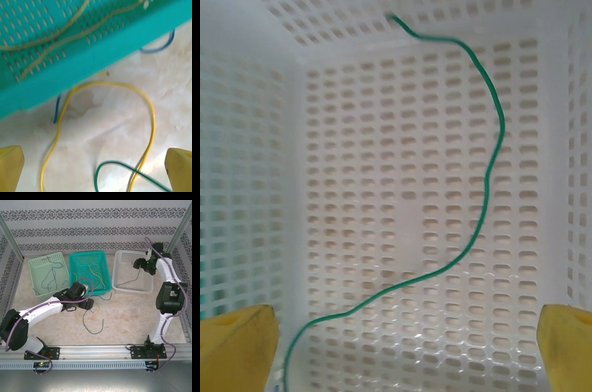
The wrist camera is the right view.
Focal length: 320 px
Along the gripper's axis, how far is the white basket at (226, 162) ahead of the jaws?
About 13.3 centimeters.
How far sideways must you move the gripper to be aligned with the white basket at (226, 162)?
Left by 11.9 centimeters.
